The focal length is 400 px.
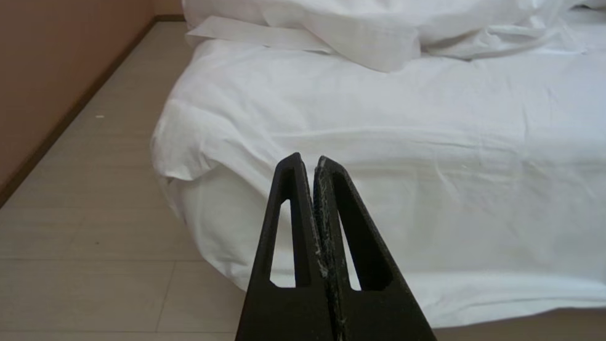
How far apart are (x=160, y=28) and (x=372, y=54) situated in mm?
2222

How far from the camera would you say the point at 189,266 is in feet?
3.163

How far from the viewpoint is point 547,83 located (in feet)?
1.568

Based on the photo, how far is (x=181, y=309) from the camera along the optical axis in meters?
0.866

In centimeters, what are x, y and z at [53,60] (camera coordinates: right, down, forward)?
(-90.4, -39.6, 140.8)

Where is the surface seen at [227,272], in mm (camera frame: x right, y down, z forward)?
(-111, 148, 566)

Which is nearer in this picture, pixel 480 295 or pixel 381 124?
pixel 381 124

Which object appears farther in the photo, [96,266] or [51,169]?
[51,169]

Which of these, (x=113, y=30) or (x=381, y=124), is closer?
(x=381, y=124)

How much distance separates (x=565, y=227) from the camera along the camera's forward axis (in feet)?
1.613

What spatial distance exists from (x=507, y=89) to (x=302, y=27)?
26.1 cm

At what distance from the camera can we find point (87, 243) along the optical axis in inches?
39.94

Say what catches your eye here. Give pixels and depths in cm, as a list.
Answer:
- bare sheet (441, 148): 44.0 cm
- duvet (367, 5): 48.9 cm

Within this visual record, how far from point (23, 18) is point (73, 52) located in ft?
0.943

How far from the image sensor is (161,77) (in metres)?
1.839

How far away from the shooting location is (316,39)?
52.4cm

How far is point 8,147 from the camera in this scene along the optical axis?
116.6 centimetres

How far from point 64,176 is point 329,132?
1.126 m
